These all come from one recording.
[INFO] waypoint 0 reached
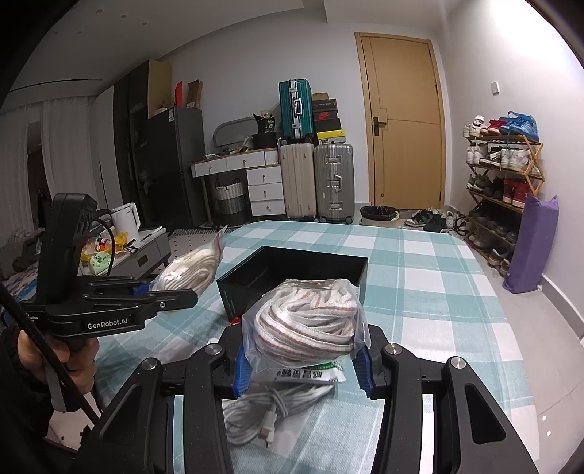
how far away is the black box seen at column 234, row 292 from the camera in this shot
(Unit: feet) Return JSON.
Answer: {"value_ft": 0.9}
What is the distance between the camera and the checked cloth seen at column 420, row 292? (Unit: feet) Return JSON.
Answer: {"value_ft": 1.2}
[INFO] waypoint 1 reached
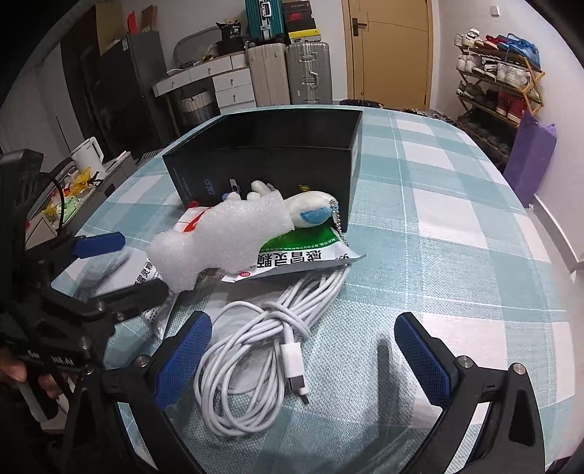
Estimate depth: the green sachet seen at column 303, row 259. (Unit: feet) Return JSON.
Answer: {"value_ft": 0.4}
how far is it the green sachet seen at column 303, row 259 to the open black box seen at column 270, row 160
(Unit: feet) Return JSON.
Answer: {"value_ft": 0.3}
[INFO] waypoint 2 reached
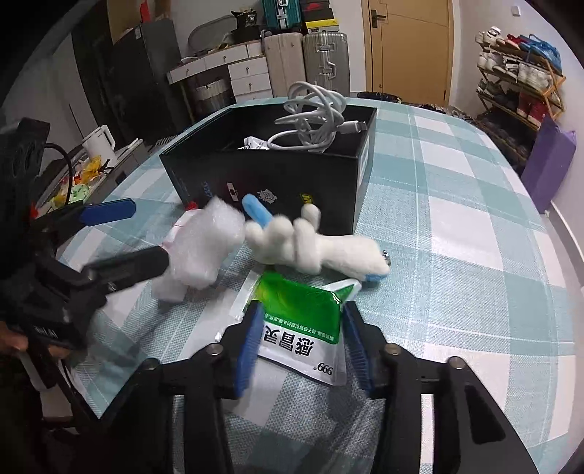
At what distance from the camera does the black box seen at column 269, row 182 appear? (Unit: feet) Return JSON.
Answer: {"value_ft": 0.5}
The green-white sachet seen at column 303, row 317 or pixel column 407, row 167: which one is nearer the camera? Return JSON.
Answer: {"value": "green-white sachet seen at column 303, row 317"}
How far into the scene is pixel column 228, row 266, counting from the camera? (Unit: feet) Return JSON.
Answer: {"value_ft": 0.6}
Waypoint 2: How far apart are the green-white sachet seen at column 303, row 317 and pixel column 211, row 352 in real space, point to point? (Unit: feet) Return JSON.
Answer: {"value_ft": 0.2}
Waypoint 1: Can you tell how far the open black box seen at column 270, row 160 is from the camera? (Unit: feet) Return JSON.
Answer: {"value_ft": 0.5}
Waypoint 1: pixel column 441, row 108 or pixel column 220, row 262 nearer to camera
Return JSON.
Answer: {"value": "pixel column 220, row 262"}
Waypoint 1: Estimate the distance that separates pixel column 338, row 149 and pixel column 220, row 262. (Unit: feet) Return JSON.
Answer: {"value_ft": 0.3}
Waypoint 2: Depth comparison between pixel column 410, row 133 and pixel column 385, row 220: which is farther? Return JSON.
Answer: {"value": "pixel column 410, row 133"}
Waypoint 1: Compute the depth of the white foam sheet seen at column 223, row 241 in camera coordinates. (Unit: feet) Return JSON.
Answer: {"value_ft": 0.4}
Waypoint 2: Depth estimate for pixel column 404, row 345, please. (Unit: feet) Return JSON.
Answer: {"value_ft": 0.4}
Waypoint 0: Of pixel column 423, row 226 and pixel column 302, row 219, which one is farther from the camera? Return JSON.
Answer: {"value": "pixel column 302, row 219"}
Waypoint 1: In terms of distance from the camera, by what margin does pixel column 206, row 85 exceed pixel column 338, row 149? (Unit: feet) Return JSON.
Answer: {"value_ft": 4.6}
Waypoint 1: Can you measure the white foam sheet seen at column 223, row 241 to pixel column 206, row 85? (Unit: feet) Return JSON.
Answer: {"value_ft": 7.6}
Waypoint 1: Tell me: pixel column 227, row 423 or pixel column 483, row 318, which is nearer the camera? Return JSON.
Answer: {"value": "pixel column 227, row 423"}
